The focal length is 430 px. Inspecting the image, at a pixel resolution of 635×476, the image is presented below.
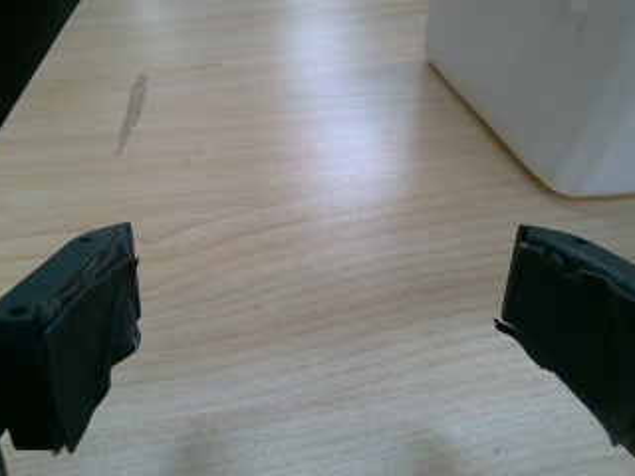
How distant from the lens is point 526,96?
193 mm

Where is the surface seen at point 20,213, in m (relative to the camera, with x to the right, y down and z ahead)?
(-0.129, -0.011, 0.175)

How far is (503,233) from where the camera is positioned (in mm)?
175

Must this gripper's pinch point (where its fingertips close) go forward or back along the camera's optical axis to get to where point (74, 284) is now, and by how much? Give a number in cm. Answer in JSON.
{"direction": "back", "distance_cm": 4.6}

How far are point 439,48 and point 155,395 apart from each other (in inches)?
9.57

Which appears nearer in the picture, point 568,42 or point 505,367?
point 505,367

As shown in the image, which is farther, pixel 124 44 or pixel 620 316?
pixel 124 44

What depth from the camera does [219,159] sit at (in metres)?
0.207

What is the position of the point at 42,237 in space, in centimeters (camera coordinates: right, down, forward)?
(-11.2, 0.0, 16.5)

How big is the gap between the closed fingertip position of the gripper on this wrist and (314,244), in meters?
0.054

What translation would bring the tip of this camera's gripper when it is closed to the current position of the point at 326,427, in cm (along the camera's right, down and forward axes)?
(0.3, 4.4, 0.4)

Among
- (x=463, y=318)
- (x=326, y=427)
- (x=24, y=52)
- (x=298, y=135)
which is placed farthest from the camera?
(x=24, y=52)

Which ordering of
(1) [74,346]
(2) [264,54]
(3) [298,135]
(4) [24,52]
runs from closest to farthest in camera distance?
1. (1) [74,346]
2. (3) [298,135]
3. (2) [264,54]
4. (4) [24,52]

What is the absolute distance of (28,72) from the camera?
1.088 metres

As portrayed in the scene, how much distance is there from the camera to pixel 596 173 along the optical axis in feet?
0.580

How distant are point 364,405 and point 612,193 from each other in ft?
0.461

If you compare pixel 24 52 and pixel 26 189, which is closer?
pixel 26 189

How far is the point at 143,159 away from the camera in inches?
8.08

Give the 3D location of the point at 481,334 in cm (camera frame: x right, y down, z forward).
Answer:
(5.2, 3.1, 14.2)

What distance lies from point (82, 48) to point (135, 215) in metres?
0.205

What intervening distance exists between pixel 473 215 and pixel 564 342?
0.102m

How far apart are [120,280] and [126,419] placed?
5.6 cm

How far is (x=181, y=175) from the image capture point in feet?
0.645

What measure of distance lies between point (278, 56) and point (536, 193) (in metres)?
0.188

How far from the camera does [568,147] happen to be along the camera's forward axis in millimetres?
176

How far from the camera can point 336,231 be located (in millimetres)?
173

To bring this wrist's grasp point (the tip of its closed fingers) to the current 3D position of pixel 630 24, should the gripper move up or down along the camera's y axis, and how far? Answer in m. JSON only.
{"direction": "up", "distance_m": 0.073}
